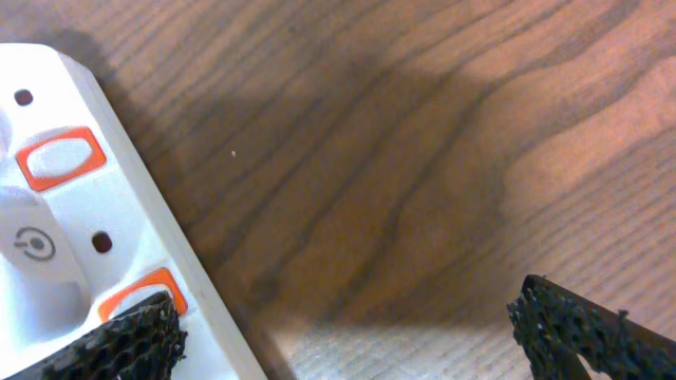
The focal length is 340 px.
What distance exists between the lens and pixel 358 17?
0.130 meters

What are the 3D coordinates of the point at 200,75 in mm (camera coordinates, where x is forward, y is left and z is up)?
(131, 52, 44)

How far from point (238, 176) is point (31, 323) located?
2.71 inches

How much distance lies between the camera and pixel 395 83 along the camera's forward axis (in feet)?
0.413

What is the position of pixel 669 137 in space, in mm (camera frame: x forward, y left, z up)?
(116, -114, 17)

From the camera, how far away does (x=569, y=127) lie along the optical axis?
120 mm

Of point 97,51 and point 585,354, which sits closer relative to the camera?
point 585,354

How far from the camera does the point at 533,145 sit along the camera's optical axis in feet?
0.394

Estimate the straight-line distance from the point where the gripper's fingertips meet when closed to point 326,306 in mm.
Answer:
25

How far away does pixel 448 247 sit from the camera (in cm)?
11.8

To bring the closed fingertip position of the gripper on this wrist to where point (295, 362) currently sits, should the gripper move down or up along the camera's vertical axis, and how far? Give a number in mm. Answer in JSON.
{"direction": "down", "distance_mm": 25}

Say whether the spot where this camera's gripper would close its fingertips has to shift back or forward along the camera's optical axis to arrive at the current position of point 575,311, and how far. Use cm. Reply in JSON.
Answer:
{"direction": "back", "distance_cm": 2.1}

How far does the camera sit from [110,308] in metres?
0.100

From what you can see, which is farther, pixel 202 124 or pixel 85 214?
pixel 202 124

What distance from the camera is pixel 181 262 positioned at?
0.364ft

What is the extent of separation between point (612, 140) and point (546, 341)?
0.080 m

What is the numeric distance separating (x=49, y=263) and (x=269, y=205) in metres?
0.063

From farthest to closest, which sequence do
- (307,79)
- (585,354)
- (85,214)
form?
(307,79), (85,214), (585,354)

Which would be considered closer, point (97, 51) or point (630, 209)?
point (630, 209)

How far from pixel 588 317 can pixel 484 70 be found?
8.8 centimetres

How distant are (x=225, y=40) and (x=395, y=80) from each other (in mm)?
67

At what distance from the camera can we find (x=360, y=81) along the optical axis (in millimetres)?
127

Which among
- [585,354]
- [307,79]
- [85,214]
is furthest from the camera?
[307,79]

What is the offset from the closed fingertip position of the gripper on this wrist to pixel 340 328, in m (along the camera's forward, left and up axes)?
(0.023, -0.002, -0.014)

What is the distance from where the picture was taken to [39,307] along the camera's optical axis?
0.079m

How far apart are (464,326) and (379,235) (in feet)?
0.136

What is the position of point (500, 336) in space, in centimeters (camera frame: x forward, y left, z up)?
(11.3, -5.5, -4.9)
